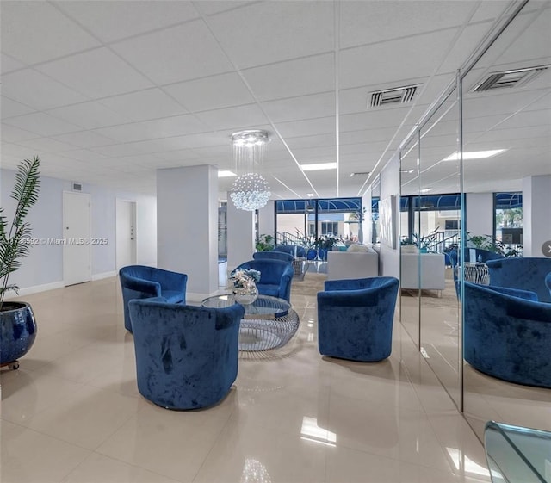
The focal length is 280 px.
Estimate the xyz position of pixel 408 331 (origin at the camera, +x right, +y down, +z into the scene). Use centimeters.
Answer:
(187, 127, 389)

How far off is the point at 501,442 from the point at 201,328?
5.69ft

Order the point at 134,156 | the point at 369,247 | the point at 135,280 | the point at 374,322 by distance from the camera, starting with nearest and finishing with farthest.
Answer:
the point at 374,322
the point at 135,280
the point at 134,156
the point at 369,247

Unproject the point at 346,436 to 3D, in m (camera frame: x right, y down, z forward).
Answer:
(0.48, 1.32, 1.88)

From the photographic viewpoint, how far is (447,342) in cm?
296

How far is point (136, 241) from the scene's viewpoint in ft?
29.4

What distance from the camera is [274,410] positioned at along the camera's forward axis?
2.15m

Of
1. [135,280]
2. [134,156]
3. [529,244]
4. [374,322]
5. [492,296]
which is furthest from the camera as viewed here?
[134,156]

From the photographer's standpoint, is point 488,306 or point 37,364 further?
point 37,364

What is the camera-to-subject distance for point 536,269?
1.63m

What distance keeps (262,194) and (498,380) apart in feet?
11.9

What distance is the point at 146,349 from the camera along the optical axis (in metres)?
2.15

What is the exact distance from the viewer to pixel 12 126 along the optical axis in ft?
10.9

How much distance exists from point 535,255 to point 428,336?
2.10 m

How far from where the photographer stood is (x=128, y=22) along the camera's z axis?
1684 millimetres

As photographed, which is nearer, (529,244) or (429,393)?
(529,244)

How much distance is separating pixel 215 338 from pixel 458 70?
9.27 ft

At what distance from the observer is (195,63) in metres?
2.09

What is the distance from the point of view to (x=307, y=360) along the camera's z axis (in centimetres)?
300

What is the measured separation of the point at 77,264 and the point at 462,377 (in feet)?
26.6

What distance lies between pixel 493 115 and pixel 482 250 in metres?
1.73

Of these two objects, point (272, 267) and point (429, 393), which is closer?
point (429, 393)

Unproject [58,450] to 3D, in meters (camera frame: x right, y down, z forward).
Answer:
(-1.37, 1.32, 1.75)
